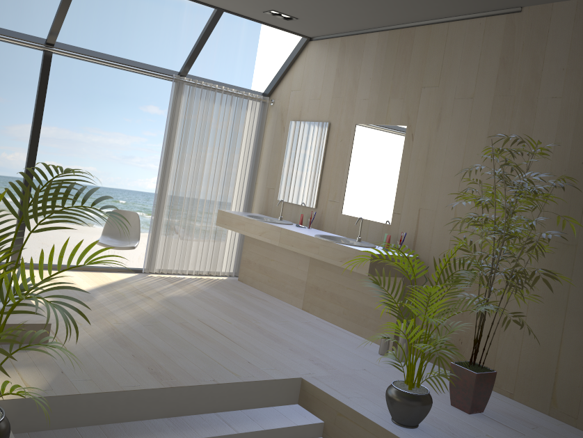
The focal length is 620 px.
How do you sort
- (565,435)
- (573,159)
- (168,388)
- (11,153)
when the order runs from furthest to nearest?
(11,153)
(573,159)
(565,435)
(168,388)

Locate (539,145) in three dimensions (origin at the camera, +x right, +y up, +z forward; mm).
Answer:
(1718, 509, 4306)

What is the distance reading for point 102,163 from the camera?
1595 centimetres

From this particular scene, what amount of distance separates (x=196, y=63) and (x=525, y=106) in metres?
13.2

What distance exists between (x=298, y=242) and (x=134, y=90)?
38.9 ft

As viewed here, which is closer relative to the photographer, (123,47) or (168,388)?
(168,388)

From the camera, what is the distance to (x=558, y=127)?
4.21 meters

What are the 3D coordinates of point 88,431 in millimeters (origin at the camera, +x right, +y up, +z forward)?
(-1027, -1071, 3161)

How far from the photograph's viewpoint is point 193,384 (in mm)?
3583

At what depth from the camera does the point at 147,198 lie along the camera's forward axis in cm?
1649

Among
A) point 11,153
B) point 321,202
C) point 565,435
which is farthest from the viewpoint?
point 11,153

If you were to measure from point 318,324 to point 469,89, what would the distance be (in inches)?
93.5

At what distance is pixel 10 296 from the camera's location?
2.23 m

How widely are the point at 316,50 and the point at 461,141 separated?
2240mm

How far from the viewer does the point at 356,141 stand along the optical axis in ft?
19.1

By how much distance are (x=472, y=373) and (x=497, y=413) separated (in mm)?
367

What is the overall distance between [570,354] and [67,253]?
46.2 feet

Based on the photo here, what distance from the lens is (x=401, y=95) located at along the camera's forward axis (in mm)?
5382

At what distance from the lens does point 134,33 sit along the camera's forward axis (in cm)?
1580

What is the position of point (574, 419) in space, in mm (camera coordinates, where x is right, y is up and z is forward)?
(1762, -1245, 3998)

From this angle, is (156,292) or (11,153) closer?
(156,292)

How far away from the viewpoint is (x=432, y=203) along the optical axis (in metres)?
5.02

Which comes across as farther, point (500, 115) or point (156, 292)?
point (156, 292)
